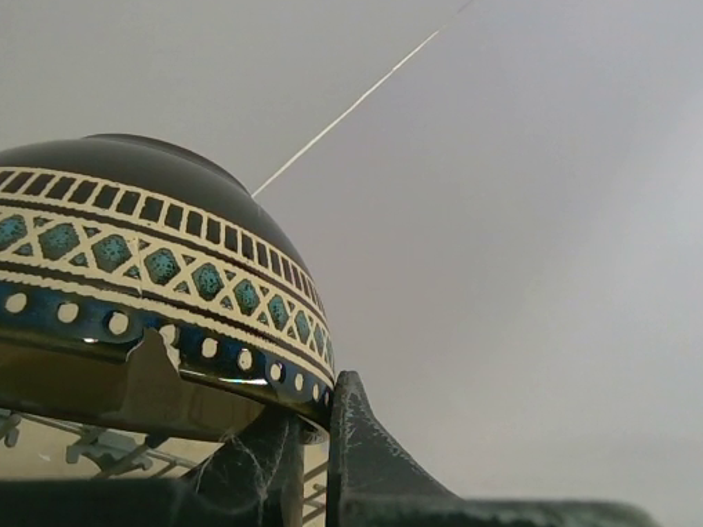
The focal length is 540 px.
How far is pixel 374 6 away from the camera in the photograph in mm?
511

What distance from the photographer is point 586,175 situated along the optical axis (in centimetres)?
54.0

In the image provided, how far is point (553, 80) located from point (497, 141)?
0.254 ft

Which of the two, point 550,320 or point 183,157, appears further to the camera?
point 550,320

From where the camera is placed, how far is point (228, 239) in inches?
4.12

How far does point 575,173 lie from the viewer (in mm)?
543

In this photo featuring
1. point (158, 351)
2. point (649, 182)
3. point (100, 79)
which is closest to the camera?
point (158, 351)

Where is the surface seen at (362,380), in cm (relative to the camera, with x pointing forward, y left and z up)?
(62.8, -1.3, -13.8)

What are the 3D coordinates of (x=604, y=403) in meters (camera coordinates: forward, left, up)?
(0.548, -0.263, -0.146)

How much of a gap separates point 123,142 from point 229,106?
0.44 meters

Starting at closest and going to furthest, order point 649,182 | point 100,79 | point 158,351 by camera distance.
point 158,351
point 649,182
point 100,79

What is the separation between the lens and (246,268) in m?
0.10

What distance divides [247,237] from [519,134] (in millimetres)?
503

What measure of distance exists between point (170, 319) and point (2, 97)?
0.65 metres

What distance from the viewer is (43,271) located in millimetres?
81

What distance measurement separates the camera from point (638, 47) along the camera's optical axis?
517mm

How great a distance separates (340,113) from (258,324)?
53.6cm

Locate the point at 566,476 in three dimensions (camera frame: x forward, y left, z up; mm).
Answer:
(564, -233, -230)

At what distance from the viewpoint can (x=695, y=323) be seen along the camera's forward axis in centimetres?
51.7

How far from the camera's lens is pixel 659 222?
0.52 metres

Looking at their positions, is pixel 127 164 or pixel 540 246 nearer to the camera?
pixel 127 164

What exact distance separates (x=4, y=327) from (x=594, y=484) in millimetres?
615

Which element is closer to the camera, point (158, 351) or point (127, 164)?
point (158, 351)
